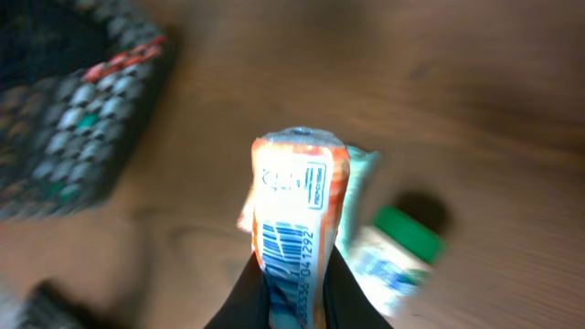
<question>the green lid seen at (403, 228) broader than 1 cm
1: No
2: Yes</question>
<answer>2: Yes</answer>
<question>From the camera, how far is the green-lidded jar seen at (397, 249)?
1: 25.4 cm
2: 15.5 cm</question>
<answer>1: 25.4 cm</answer>
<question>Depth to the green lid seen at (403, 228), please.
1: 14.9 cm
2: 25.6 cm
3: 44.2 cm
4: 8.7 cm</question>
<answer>2: 25.6 cm</answer>
